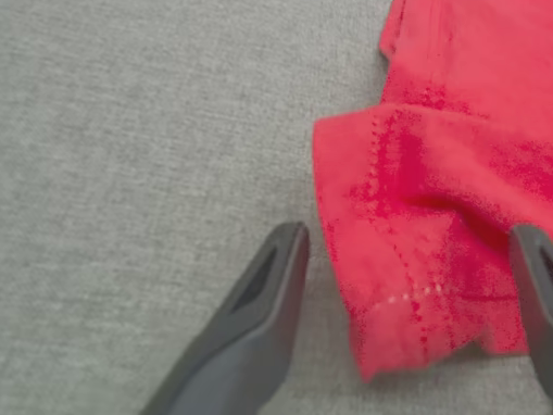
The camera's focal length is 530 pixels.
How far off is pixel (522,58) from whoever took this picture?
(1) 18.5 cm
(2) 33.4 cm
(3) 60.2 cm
1
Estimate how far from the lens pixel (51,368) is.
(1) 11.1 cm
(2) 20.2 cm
1
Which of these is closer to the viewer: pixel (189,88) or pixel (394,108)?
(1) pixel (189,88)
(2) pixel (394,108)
2
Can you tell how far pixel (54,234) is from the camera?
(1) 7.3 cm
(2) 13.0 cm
2
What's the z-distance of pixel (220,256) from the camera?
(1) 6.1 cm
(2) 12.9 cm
2
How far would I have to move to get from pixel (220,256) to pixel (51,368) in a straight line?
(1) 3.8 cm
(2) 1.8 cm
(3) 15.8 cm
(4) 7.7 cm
1
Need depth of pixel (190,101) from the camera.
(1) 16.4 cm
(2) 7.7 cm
1
